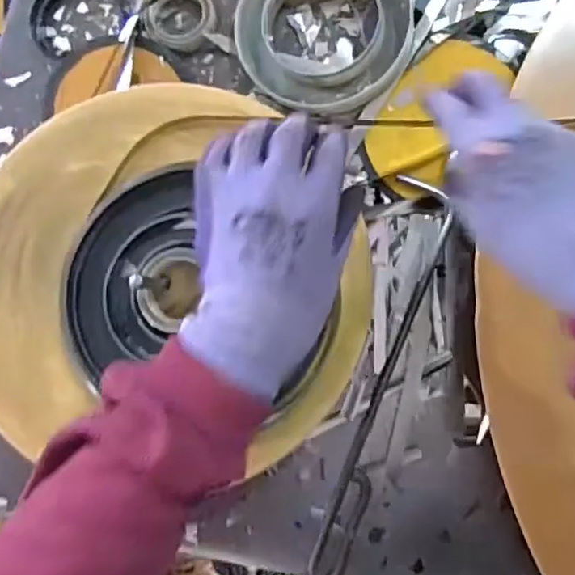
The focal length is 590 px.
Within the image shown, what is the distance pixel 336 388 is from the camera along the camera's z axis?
0.436 metres

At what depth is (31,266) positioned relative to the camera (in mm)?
461

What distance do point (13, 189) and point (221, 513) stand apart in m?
0.289

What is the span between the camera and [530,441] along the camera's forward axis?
0.413 m

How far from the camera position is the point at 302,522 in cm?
48.3

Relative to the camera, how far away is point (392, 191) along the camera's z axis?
478 mm

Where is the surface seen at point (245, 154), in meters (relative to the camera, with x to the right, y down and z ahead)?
(-0.021, -0.075, 0.329)

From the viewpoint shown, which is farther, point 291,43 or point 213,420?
point 291,43

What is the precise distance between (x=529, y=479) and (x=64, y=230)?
0.379 meters

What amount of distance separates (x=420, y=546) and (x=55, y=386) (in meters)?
0.297

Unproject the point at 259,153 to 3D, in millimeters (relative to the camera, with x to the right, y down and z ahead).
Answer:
(-14, -75, 327)

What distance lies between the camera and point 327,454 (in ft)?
1.592

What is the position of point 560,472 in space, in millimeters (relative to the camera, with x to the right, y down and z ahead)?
(192, 128, 408)

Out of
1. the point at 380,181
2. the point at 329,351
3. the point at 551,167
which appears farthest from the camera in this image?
the point at 380,181

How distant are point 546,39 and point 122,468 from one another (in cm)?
41.2

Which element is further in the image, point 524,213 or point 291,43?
point 291,43

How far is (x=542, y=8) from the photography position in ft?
1.511

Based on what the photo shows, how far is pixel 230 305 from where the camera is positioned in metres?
0.320

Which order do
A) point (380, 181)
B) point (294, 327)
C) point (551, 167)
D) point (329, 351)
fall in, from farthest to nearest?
point (380, 181) → point (329, 351) → point (294, 327) → point (551, 167)

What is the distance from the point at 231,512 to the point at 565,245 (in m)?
0.337

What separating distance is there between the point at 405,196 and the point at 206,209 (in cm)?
20.4

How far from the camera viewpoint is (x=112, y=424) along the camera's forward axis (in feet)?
1.001

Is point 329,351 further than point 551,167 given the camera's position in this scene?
Yes
